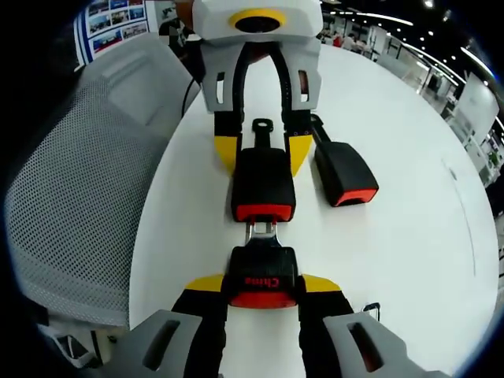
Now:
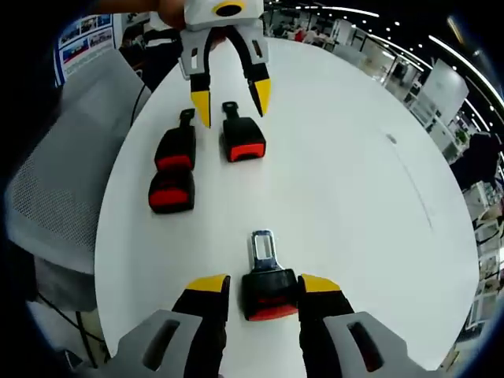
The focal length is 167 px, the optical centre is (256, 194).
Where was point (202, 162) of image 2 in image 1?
hidden
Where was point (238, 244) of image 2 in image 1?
hidden
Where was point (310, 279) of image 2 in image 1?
on the gripper
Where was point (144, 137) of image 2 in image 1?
[198, 146]
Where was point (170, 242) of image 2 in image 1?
[252, 316]
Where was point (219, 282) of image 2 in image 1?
on the gripper
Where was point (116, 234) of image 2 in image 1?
[163, 290]
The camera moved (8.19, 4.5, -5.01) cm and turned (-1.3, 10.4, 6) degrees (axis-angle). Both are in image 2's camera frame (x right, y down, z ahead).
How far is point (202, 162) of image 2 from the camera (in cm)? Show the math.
Same point in image 1: hidden, so can't triangulate
Depth by eye ≈ 21.8 cm
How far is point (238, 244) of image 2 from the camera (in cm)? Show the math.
Same point in image 1: hidden, so can't triangulate
Depth by eye ≈ 17.0 cm
